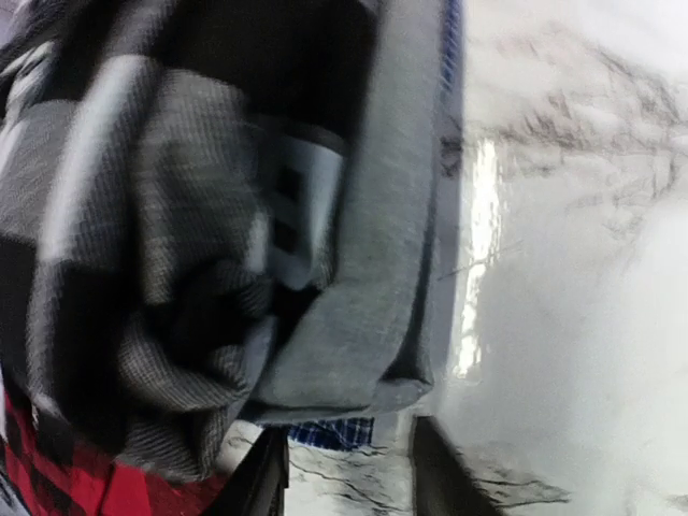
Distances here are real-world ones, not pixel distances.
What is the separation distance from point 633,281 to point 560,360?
3.4 centimetres

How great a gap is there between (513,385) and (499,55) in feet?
0.372

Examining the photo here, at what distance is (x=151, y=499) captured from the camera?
12.8 centimetres

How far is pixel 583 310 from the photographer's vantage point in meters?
0.094

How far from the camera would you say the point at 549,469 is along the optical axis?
91 millimetres

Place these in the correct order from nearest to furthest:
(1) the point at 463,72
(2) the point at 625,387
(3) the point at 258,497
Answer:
(3) the point at 258,497 → (2) the point at 625,387 → (1) the point at 463,72

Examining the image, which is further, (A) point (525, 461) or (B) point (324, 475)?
(B) point (324, 475)

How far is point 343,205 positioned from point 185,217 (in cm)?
3.4

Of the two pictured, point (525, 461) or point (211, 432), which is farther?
point (525, 461)

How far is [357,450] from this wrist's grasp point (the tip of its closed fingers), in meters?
0.033

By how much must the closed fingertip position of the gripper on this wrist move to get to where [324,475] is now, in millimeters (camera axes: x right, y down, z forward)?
(-5, 32, 31)

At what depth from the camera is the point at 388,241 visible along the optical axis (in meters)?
0.079

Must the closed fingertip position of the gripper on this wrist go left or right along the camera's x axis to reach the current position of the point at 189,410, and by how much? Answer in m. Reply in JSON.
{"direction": "left", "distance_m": 0.027}

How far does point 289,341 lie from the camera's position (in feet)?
0.241

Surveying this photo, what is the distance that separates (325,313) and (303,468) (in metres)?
0.089

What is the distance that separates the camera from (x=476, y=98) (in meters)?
0.115

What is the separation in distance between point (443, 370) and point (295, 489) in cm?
7.9

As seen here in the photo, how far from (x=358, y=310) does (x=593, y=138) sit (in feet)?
0.313

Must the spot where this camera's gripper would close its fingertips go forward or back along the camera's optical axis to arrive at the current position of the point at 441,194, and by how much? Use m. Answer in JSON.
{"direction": "forward", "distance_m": 0.024}

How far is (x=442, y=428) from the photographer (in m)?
0.109

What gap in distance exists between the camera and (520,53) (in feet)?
0.357

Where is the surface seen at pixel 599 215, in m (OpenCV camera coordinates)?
(0.082, -0.012, 0.094)

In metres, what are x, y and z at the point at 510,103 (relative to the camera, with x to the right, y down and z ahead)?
(0.060, -0.052, 0.110)

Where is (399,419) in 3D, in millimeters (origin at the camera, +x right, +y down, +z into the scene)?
(22, 56, 116)

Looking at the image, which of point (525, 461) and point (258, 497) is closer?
point (258, 497)

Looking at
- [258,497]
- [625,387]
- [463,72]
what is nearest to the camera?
[258,497]

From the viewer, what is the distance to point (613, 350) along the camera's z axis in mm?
88
